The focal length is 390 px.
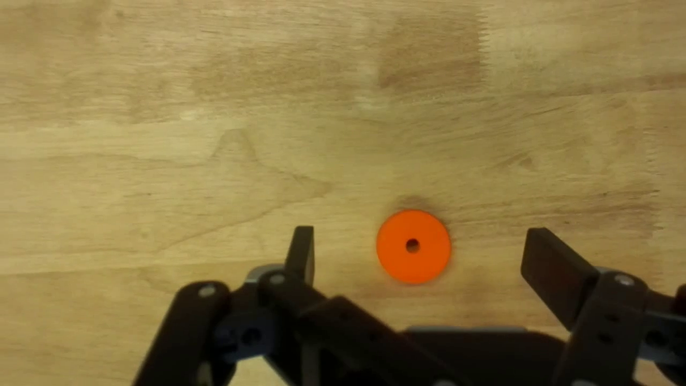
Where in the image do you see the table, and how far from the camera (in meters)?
[321,133], 0.213 meters

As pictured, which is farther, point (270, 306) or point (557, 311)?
point (557, 311)

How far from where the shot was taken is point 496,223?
206mm

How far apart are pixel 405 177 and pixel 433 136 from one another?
0.087ft

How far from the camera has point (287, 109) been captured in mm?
215

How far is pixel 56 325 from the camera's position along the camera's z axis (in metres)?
0.214

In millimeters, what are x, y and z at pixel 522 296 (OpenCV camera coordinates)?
(93, 53, 204)

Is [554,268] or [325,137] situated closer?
[554,268]

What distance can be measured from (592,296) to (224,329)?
94mm

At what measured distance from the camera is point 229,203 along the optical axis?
213 mm

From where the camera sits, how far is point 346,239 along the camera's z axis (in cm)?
20.9

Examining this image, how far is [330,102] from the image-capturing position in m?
0.214

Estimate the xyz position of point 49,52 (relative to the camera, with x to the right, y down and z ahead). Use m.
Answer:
(-0.166, -0.080, 0.222)

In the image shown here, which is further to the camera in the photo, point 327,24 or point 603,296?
point 327,24

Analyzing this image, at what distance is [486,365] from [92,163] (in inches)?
8.77

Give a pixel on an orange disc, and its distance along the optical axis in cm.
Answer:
(412,261), 20.1 cm

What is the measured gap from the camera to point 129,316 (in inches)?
8.37

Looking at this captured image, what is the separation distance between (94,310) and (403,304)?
0.548 ft

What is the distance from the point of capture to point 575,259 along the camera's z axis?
12.9 centimetres
